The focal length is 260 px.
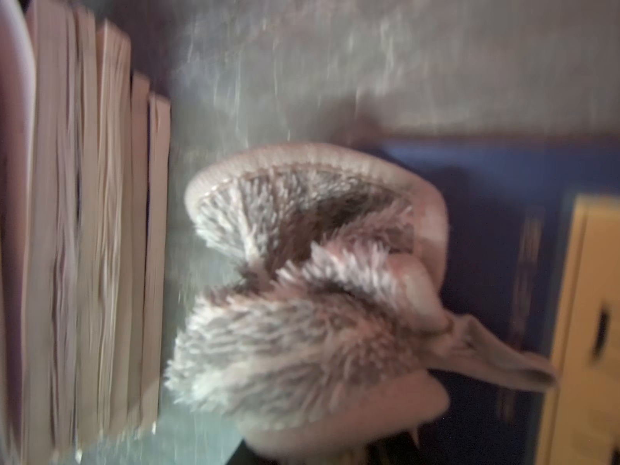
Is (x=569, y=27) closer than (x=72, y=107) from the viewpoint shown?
Yes

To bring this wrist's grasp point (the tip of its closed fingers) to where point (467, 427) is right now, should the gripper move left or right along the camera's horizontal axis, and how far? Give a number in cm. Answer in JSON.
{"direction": "right", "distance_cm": 4.6}

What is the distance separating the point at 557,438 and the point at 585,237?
5.6 centimetres

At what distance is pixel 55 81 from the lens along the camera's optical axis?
121 mm

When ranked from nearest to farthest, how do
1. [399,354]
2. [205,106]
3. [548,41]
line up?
[399,354] → [548,41] → [205,106]

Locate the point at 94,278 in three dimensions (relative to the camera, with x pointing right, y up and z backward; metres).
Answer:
(-0.104, -0.021, -0.135)

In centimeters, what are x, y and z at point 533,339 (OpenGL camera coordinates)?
(6.8, -3.0, -7.5)

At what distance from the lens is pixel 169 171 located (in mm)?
173

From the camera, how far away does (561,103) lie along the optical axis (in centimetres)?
7.8

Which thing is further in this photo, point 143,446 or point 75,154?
point 143,446

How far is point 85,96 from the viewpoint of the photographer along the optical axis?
0.13 m

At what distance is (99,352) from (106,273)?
37 millimetres

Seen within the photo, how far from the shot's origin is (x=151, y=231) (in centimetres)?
16.4

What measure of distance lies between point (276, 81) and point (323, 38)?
0.096 ft

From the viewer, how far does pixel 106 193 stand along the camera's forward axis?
138 mm

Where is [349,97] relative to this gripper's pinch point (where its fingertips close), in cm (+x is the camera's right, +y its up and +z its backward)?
(1.0, 10.5, -1.8)

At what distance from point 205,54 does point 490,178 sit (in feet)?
0.54

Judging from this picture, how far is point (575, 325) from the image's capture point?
6.9 cm

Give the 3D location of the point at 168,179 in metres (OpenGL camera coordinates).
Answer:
(-0.089, 0.031, -0.173)

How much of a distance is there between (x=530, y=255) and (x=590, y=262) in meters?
0.01

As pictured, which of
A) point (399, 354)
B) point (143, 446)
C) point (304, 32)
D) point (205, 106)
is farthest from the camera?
point (143, 446)

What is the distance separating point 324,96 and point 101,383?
172mm

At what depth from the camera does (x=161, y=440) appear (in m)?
0.17

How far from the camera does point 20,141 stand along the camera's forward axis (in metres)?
0.12

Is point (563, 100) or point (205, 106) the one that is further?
point (205, 106)

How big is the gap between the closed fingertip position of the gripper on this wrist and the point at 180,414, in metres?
0.12

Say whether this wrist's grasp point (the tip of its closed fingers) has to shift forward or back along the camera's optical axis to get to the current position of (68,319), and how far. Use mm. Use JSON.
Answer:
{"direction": "forward", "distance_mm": 35}
